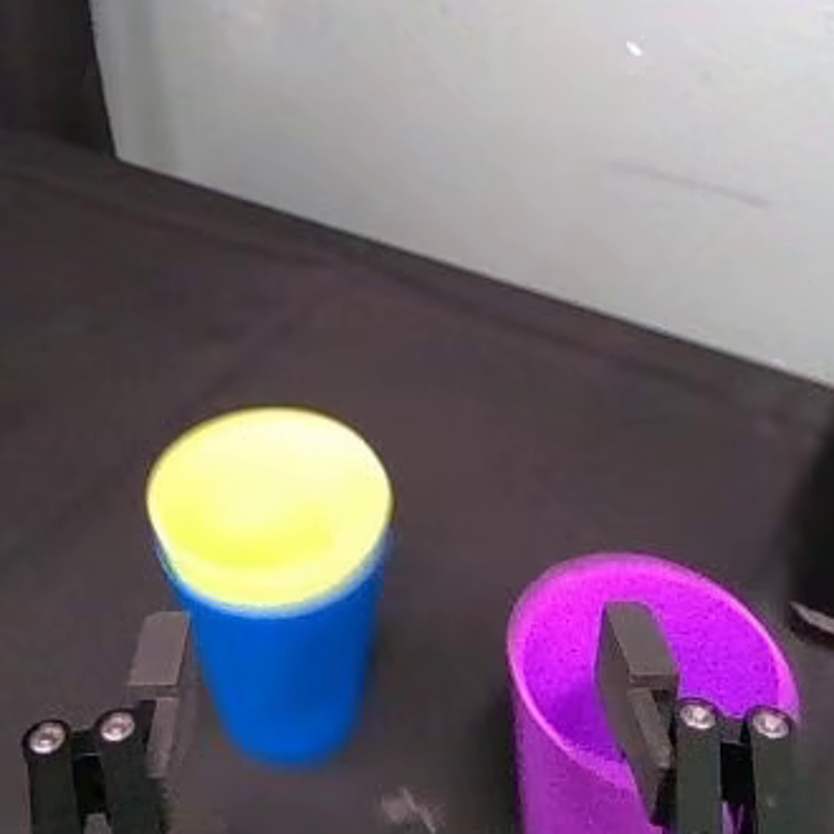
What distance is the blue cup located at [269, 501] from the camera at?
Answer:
27.4cm
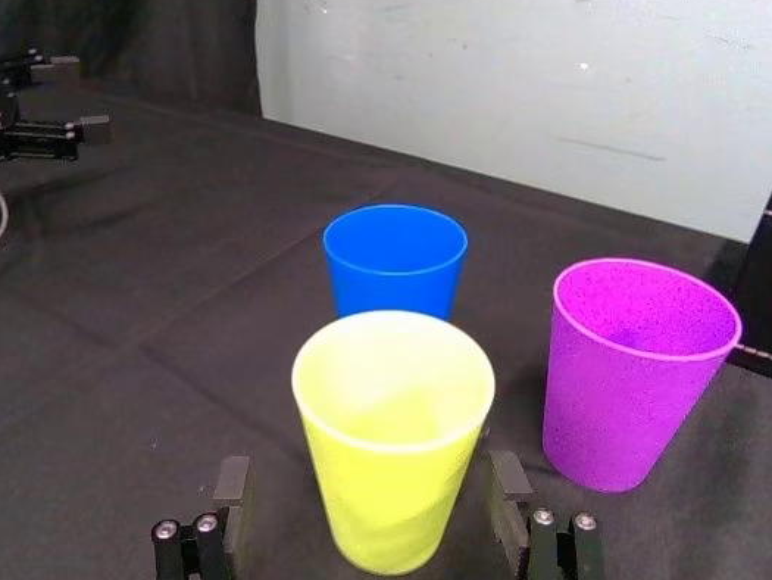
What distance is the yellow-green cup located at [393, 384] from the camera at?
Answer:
21.8cm
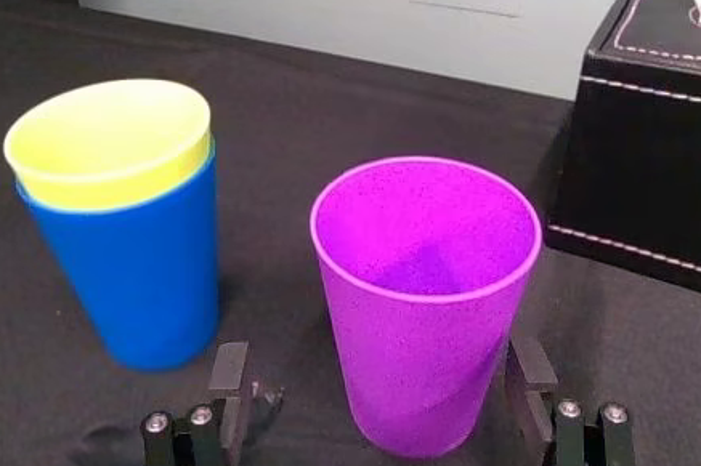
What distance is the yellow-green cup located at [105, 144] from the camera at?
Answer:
22.5cm
